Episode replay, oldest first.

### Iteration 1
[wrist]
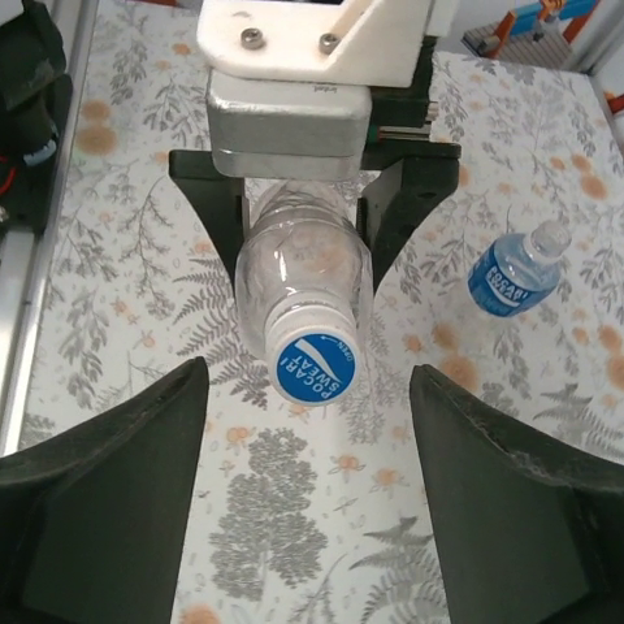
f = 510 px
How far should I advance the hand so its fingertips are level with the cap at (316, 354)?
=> 0.9 cm

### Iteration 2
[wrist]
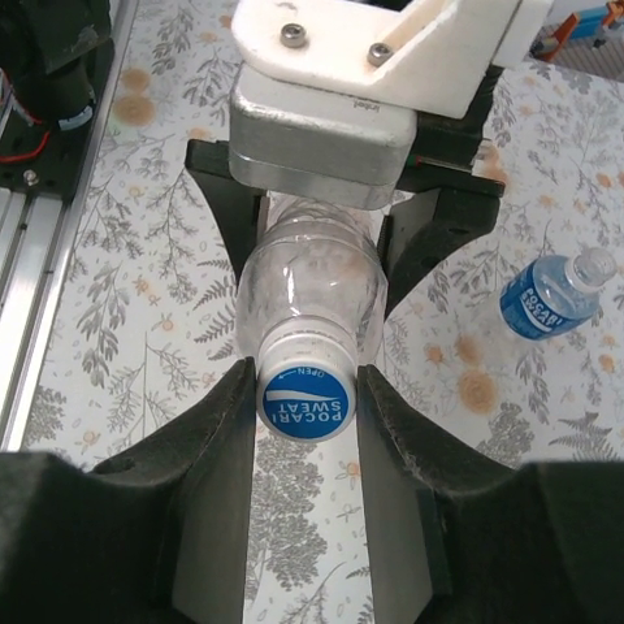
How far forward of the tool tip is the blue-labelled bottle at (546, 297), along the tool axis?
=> 18.2 cm

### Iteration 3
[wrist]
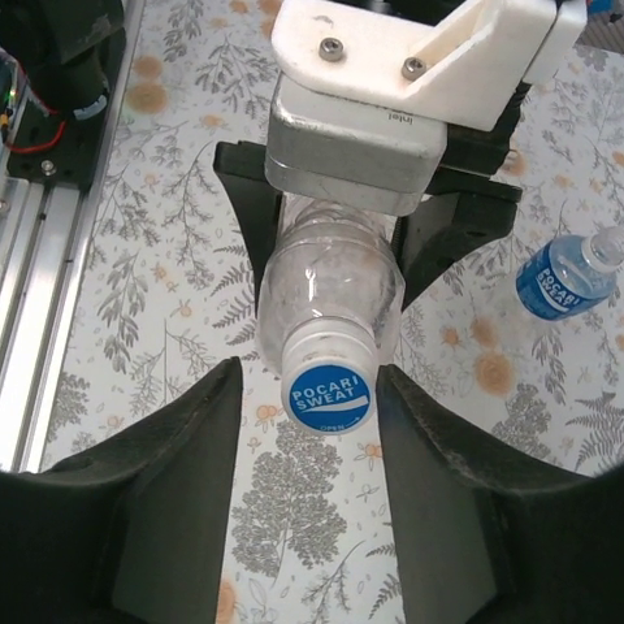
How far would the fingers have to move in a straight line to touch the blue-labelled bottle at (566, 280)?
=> 31.7 cm

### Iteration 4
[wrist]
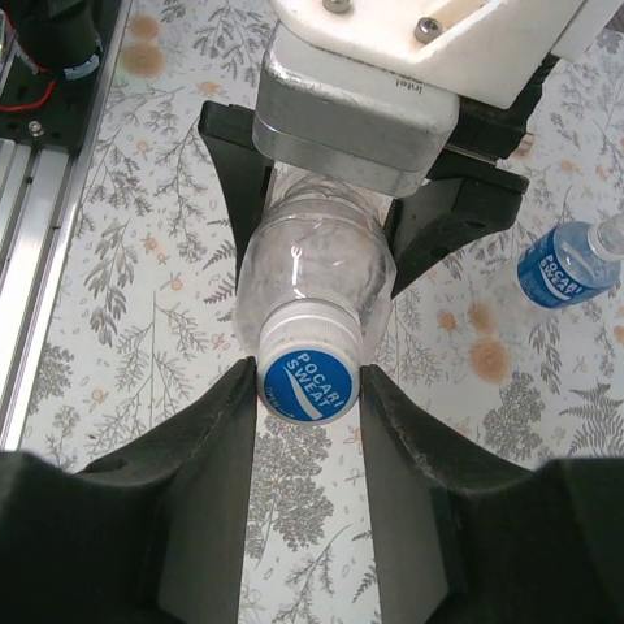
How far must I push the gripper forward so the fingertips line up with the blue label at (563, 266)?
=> 19.3 cm
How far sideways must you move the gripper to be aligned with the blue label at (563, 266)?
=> 18.9 cm to the right
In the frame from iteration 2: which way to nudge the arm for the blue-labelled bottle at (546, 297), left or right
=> Right
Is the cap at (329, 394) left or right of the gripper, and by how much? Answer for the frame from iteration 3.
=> 0.6 cm to the right
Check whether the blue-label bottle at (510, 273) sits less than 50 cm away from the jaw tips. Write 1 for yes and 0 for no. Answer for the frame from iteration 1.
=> 1
